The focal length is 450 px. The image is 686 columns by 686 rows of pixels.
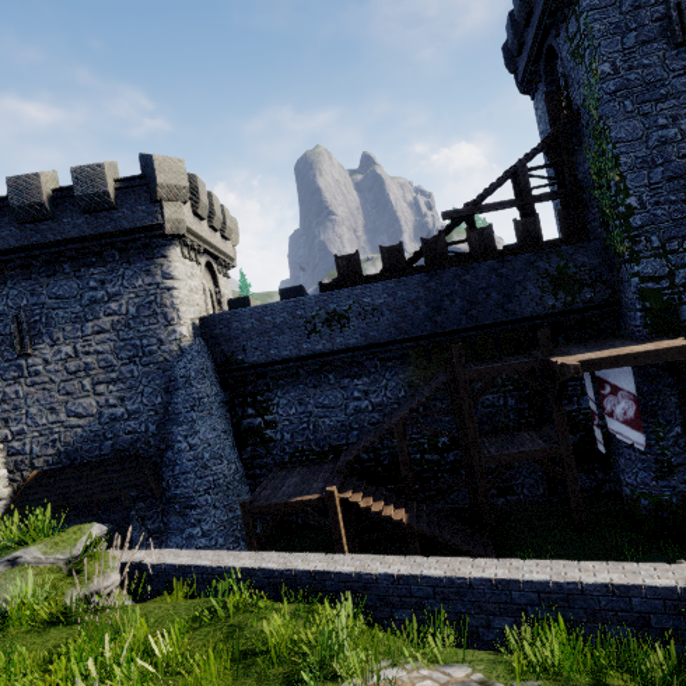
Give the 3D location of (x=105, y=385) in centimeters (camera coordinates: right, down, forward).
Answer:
(-979, 170, 1905)

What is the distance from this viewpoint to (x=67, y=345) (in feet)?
62.2

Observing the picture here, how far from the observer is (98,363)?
62.4 ft

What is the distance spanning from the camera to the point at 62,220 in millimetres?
18299

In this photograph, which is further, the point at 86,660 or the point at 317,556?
the point at 317,556

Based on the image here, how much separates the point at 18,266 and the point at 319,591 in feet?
59.9

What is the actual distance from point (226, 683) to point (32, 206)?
61.9ft

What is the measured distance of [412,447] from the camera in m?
19.9

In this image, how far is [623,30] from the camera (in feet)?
49.2

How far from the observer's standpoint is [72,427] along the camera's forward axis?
19.1 m

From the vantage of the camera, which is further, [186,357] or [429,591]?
[186,357]

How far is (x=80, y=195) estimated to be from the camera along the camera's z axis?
1776cm

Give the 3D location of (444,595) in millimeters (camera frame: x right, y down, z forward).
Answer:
(1541, 3785, 6983)

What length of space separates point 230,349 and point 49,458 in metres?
8.32

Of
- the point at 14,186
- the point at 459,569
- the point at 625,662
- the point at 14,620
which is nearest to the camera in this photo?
the point at 625,662

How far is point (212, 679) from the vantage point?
5.58 metres

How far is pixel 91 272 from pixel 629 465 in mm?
21884

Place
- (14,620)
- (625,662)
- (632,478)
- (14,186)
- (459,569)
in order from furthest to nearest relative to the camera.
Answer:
(14,186), (632,478), (14,620), (459,569), (625,662)

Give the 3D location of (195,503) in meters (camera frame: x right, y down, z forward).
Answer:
(-5.83, 6.28, 18.45)

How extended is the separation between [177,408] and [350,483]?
787cm

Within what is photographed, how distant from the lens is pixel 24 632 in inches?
302

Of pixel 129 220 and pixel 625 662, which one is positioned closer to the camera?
pixel 625 662

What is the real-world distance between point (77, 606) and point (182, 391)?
35.7ft
